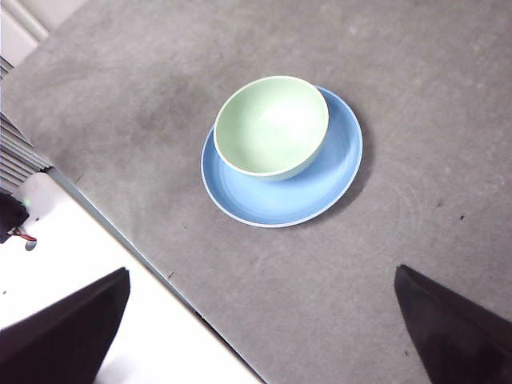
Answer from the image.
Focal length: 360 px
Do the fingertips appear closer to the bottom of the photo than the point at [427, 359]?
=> no
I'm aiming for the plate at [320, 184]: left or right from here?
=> right
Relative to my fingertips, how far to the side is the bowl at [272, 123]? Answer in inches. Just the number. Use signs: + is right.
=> 0.5
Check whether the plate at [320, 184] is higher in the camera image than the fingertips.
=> yes
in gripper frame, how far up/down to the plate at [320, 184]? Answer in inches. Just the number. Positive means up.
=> -2.9
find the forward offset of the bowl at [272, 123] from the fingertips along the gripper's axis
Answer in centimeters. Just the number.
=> 36.2
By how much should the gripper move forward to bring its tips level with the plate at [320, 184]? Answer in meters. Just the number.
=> 0.291
